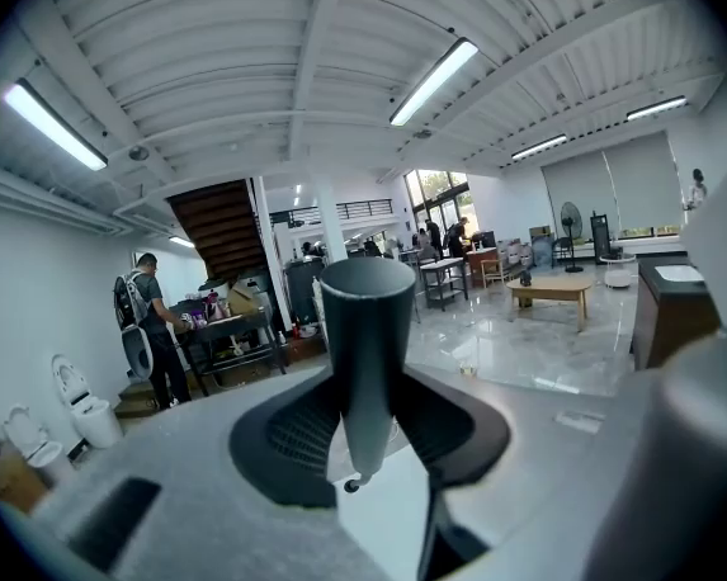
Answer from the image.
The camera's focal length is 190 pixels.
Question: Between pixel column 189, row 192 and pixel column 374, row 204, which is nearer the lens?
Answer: Pixel column 189, row 192

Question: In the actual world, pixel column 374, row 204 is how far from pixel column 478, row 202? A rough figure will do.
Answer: 3.4 m

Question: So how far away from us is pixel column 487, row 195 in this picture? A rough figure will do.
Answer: 4.9 m

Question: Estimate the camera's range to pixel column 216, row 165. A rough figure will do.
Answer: 1.8 m

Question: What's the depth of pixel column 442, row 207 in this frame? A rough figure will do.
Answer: 5.2 m

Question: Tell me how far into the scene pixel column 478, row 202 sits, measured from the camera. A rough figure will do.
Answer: 5.2 m

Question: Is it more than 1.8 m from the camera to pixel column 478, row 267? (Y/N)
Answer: Y

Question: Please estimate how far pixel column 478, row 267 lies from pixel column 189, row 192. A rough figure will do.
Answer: 5.5 m

